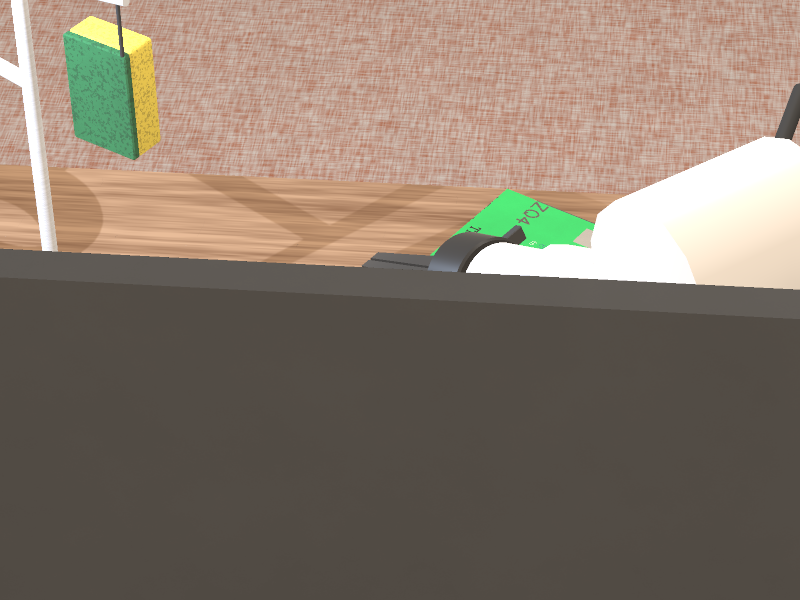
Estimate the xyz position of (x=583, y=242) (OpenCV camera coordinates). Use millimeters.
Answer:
(147, -46, 2051)

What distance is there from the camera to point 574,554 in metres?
1.153

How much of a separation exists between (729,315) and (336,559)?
228 mm

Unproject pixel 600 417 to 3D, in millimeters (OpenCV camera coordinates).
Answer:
(86, 50, 1102)

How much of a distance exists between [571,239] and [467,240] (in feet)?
1.833

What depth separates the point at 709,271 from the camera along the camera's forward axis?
1211 mm

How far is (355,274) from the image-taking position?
108.6 centimetres

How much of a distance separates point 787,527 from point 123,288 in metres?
0.310

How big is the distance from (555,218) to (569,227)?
16 millimetres

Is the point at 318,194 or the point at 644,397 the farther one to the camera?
the point at 318,194

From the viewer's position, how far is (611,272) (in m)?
1.268

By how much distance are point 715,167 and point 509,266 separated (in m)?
0.235

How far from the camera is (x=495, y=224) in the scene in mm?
2072

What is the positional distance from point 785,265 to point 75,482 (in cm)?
35.4

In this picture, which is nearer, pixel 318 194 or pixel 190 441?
pixel 190 441

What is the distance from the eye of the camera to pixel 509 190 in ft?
6.919

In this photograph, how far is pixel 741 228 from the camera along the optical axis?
48.11 inches

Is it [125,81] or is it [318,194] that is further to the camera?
[318,194]

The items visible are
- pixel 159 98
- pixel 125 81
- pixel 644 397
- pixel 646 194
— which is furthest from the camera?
pixel 159 98

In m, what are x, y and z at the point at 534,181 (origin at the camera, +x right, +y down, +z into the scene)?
(0.171, -0.151, 3.267)

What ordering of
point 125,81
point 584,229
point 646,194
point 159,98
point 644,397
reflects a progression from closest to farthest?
1. point 644,397
2. point 646,194
3. point 125,81
4. point 584,229
5. point 159,98

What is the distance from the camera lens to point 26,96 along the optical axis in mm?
1806

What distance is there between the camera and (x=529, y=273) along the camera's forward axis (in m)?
1.439
